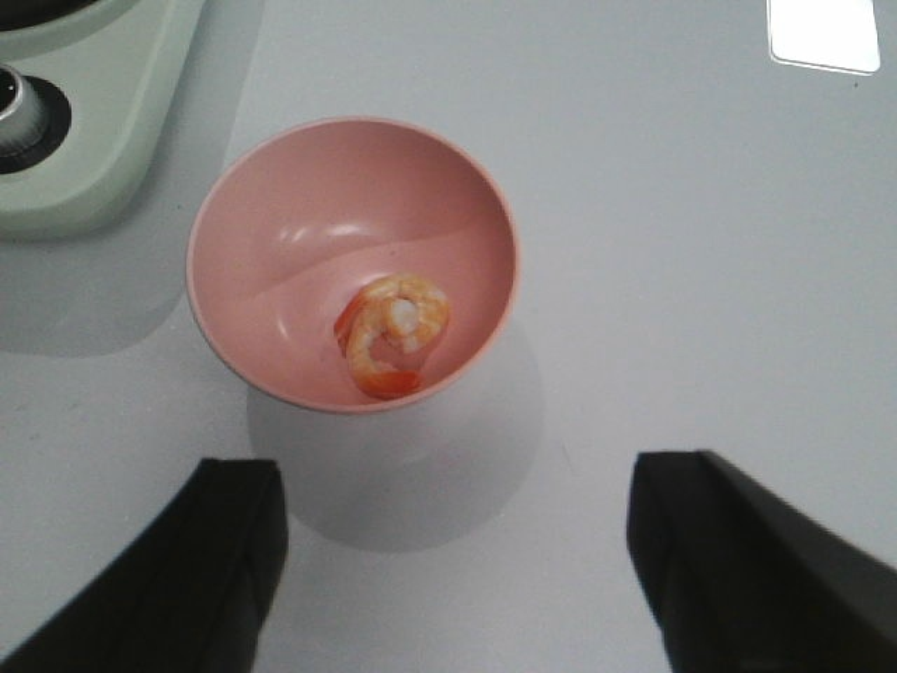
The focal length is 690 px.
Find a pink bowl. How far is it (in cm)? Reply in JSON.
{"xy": [338, 204], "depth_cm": 33.0}
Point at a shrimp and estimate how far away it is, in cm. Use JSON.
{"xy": [402, 309], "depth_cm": 30.6}
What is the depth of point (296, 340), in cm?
31.7
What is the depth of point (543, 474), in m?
0.312
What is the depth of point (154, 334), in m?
0.330
